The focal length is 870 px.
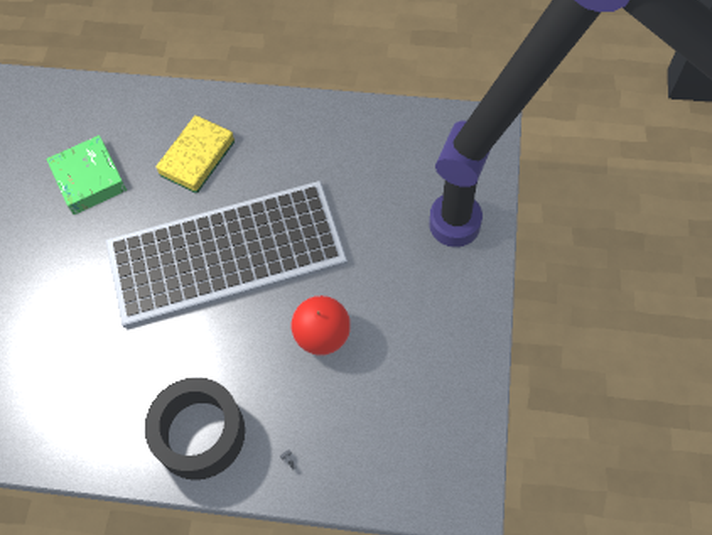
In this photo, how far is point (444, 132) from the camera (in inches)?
48.86

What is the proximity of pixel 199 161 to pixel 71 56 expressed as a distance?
1.296 m

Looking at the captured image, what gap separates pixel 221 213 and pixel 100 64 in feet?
4.268

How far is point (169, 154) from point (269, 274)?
0.233 metres

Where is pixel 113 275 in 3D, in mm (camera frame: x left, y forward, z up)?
(318, 1145, -11)

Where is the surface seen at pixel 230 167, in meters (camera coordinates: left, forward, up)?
(0.178, 1.228, 0.141)

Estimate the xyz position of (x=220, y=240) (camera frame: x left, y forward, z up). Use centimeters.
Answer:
(18.1, 115.9, 3.6)

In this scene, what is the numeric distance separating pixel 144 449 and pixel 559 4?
69.6cm

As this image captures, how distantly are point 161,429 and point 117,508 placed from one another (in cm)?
86.1

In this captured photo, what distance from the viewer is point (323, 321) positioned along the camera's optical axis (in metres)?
1.050

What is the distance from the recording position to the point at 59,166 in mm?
1205

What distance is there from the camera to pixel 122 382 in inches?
43.16

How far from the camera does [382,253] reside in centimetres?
116.1

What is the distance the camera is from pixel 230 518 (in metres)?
1.776

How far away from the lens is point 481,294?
1.131 metres

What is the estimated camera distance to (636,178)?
2.085m

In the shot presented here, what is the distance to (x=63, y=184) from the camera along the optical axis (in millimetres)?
1192
